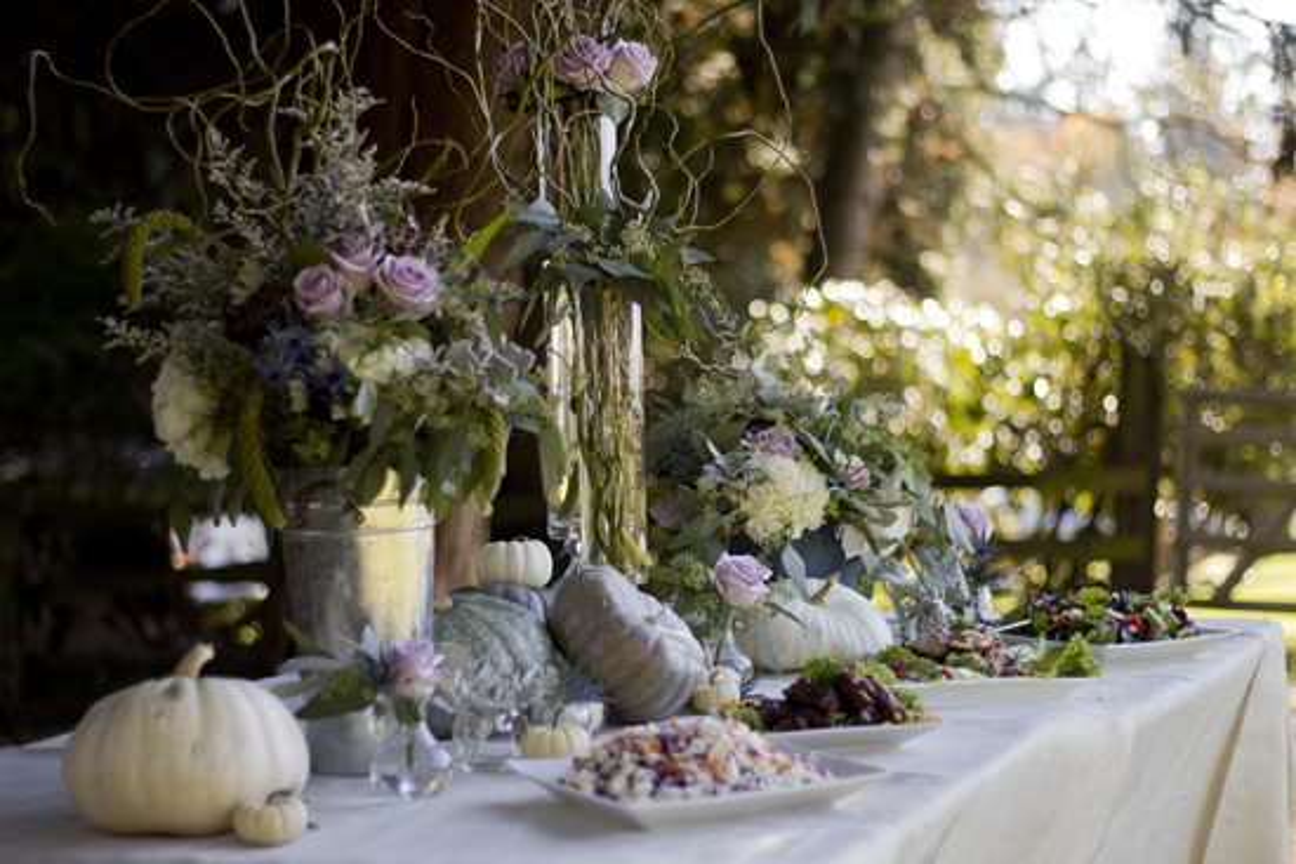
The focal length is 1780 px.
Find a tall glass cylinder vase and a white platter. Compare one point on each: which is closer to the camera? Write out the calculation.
Tall glass cylinder vase: pixel (592, 366), depth ≈ 193.8 cm
White platter: pixel (708, 808), depth ≈ 138.3 cm
Comparison: 138.3 < 193.8
Closer to the camera: white platter
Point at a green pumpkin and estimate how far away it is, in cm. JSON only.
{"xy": [486, 641], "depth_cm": 170.4}
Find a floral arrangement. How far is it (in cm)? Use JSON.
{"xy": [321, 323], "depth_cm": 150.1}
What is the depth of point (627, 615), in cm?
173.2
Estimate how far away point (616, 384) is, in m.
1.95
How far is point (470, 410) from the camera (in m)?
1.54
